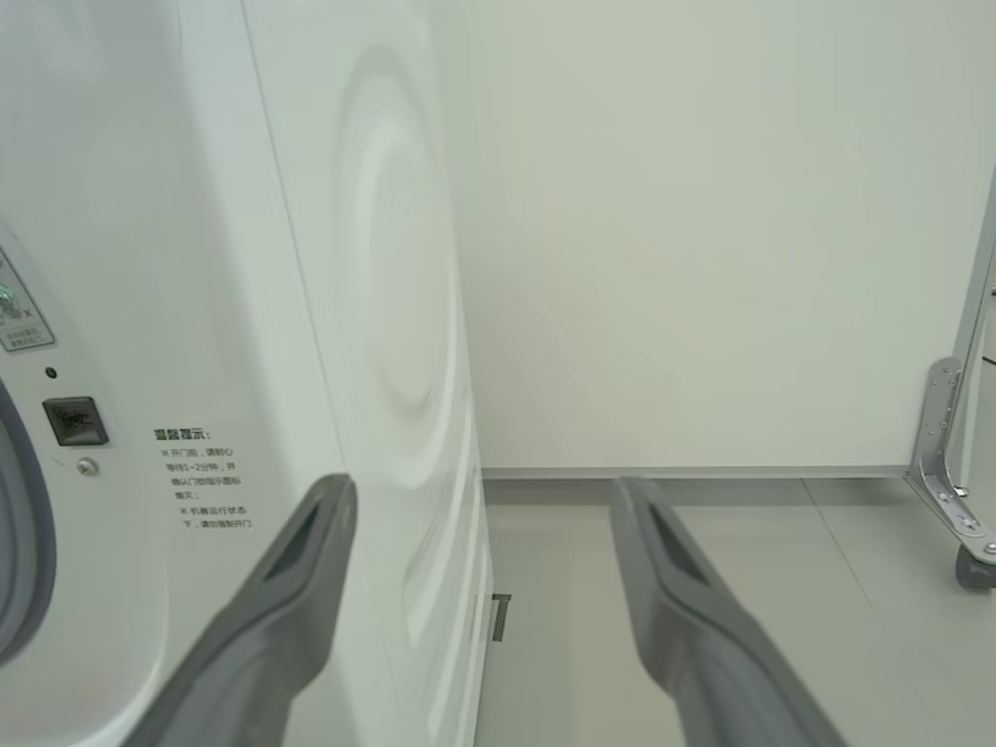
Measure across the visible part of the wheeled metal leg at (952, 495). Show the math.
Actual size ≈ 23.9 cm
Edge pixels: (926, 392), (977, 588)
Size in pixels = √((977 - 926)² + (588 - 392)²) = 203 px
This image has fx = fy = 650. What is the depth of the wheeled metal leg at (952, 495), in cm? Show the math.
Depth = focal length · actual size / size in pixels = 650 · 23.9 / 203 = 76.5 cm
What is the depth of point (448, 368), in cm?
52.9
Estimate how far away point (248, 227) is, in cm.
20.6
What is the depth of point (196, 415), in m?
0.224
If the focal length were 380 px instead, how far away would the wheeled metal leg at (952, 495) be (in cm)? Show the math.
Depth = focal length · actual size / size in pixels = 380 · 23.9 / 203 = 44.7 cm
